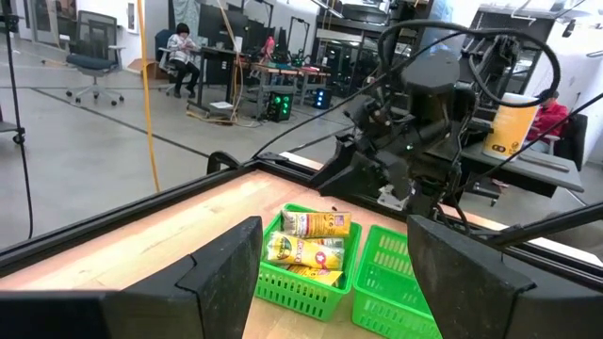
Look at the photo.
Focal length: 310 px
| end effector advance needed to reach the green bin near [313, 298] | 156 mm |
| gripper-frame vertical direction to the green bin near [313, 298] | down |
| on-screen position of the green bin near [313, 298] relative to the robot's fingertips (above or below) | below |
